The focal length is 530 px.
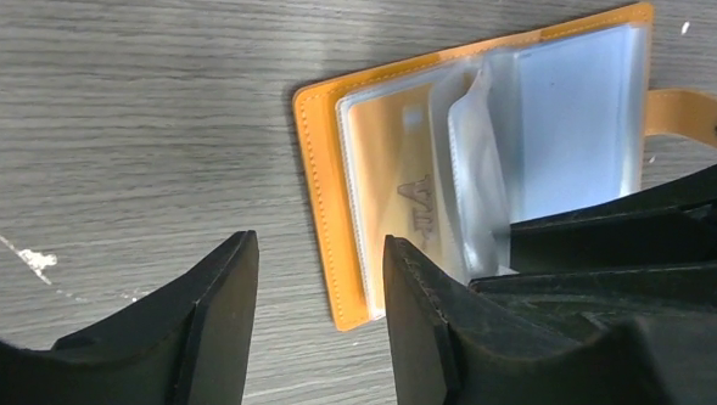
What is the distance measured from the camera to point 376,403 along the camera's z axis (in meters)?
0.25

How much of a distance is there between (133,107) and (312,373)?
134 mm

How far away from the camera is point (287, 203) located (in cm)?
19.2

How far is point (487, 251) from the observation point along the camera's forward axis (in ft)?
0.66

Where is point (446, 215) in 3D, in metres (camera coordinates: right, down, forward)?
(0.035, 0.005, 0.214)

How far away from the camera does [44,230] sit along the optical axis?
161 mm

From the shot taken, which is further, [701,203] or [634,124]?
[634,124]

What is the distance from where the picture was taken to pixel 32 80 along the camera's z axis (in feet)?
0.47

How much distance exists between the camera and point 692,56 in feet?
0.81

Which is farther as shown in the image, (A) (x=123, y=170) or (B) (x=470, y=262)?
(B) (x=470, y=262)

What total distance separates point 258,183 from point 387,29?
7.0cm

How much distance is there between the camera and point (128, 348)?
6.8 centimetres

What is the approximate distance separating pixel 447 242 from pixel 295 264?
6.2 centimetres

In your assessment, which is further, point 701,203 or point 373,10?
point 373,10

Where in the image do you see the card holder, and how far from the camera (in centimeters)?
[317, 192], 19.2 centimeters

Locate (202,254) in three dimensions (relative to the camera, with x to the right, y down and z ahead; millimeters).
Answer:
(-56, 19, 186)

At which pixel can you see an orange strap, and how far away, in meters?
[682, 113], 0.226 meters

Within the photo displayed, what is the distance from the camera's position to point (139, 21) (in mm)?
149

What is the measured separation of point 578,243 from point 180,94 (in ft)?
0.46
